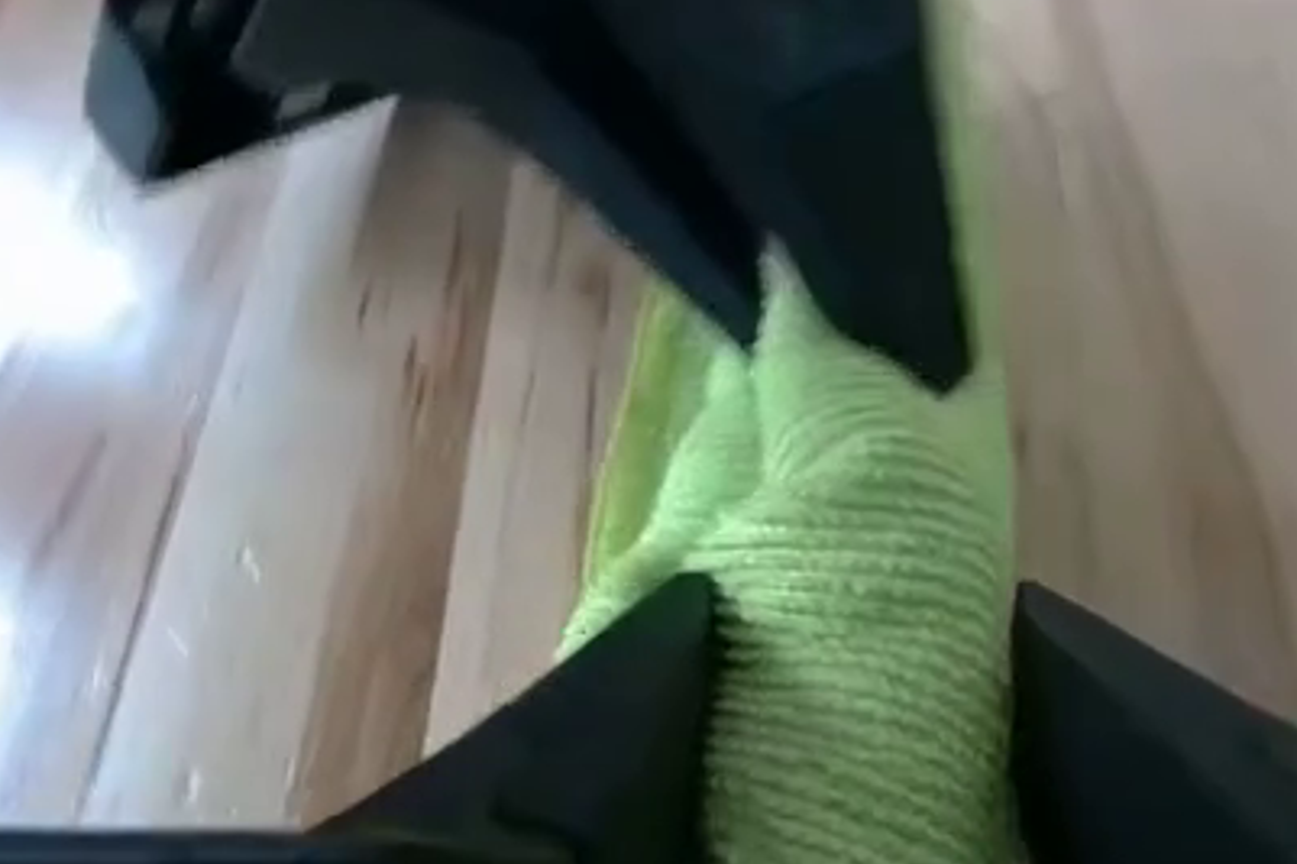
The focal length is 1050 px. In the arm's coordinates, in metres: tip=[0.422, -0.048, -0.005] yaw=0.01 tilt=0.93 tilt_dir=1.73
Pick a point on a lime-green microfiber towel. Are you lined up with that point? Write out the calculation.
Lime-green microfiber towel: pixel (806, 483)
Where the gripper would land if lowered vertically: (871, 631)
Offset right in the image ≈ -0.004 m
Offset up in the image ≈ 0.009 m
Image right, in the arm's axes = (cos(yaw), sin(yaw)) = (cos(0.01), sin(0.01)) = (1.000, 0.010)
Image up, in the arm's axes = (-sin(yaw), cos(yaw)) = (-0.010, 1.000)
Move = offset right * image right + offset up * image up = -0.004 * (1.000, 0.010) + 0.009 * (-0.010, 1.000) = (-0.004, 0.009) m
New position = tip + move = (0.422, -0.048) + (-0.004, 0.009) = (0.418, -0.039) m
Distance to move = sqrt((-0.004)^2 + 0.009^2) = 0.010 m
Lined up (within 0.02 m)? 0.010 < 0.02, so yes
